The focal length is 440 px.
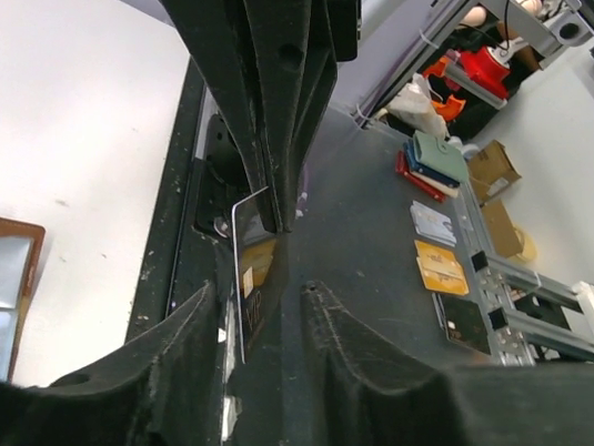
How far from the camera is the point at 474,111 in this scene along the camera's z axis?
296.8cm

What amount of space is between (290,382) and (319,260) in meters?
0.172

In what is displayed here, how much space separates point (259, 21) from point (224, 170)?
401 mm

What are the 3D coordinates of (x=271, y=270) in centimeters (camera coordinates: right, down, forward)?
(-1.1, 2.0, 18.6)

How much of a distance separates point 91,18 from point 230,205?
33.5cm

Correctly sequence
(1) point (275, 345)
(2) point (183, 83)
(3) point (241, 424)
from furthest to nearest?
(2) point (183, 83) → (1) point (275, 345) → (3) point (241, 424)

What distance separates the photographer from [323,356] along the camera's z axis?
0.270 ft

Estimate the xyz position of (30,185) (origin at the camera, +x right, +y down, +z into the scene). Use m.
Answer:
(-0.254, -0.036, 0.403)

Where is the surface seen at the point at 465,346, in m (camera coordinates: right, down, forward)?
(0.239, 0.176, 0.619)

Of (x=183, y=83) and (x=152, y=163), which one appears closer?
(x=152, y=163)

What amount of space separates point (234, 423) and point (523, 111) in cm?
295.0

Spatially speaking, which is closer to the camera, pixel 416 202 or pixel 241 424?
pixel 241 424

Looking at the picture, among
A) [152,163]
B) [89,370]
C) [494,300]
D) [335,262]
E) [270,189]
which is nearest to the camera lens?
[89,370]

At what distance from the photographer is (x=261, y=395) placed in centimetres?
41.1

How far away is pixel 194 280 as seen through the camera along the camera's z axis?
0.447m

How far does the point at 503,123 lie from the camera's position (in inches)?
114.08

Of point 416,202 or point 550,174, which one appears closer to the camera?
point 416,202

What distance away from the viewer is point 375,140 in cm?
82.4

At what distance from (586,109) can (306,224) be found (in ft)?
8.150

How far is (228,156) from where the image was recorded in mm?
522

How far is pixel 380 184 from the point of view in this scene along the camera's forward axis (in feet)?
2.443

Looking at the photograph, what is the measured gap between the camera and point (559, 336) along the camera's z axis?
2.424 ft

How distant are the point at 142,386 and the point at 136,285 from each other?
1.221 feet
